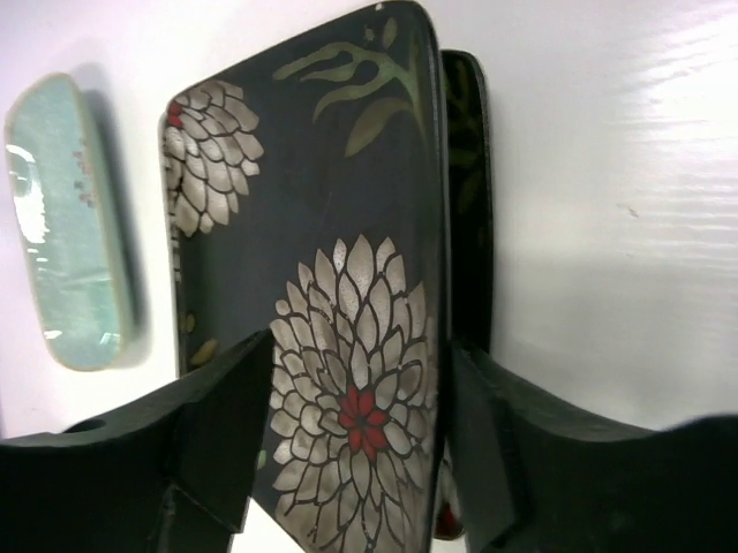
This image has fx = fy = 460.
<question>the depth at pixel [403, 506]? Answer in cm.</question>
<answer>14.1 cm</answer>
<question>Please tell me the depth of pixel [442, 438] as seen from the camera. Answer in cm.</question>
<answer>13.2 cm</answer>
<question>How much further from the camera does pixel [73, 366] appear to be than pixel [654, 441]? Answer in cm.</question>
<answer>31.5 cm</answer>
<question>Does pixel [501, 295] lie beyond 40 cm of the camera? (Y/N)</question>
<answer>N</answer>
